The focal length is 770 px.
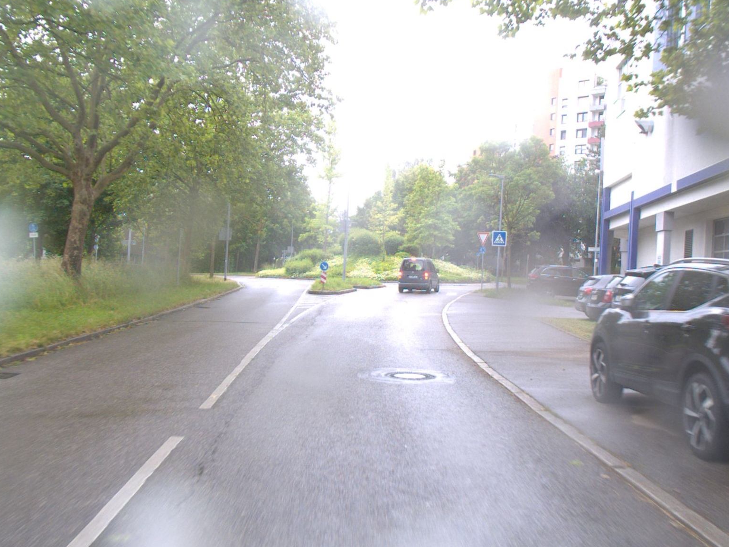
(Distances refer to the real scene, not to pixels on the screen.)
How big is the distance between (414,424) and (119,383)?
14.0ft

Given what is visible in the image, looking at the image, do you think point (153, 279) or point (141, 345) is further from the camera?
point (153, 279)

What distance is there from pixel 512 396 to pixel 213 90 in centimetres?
1681

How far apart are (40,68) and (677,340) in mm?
11942

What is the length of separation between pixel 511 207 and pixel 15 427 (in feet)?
114

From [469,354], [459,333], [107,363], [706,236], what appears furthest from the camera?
[706,236]

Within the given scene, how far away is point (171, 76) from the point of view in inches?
520

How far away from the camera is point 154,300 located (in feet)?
77.7

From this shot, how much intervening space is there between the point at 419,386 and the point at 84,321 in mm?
8546

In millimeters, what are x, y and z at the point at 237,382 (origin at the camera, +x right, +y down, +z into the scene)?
(-1689, 1380, 10178)

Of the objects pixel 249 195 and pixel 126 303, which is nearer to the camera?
pixel 126 303

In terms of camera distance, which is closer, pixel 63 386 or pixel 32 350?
pixel 63 386

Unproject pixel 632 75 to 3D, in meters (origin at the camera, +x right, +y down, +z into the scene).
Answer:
(4.48, -3.15, 12.83)

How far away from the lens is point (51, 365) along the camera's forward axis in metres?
11.2

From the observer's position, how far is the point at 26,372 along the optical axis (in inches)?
418

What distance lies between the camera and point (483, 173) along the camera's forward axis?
48368mm

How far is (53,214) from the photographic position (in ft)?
120

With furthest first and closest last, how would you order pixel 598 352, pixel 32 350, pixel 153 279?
pixel 153 279, pixel 32 350, pixel 598 352

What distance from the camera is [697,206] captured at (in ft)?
106

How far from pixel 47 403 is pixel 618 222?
39.5 m

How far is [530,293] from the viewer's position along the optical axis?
39811 mm

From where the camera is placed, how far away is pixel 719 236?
33.6 meters

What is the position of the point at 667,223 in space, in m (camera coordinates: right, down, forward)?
(13.52, -2.13, 34.33)
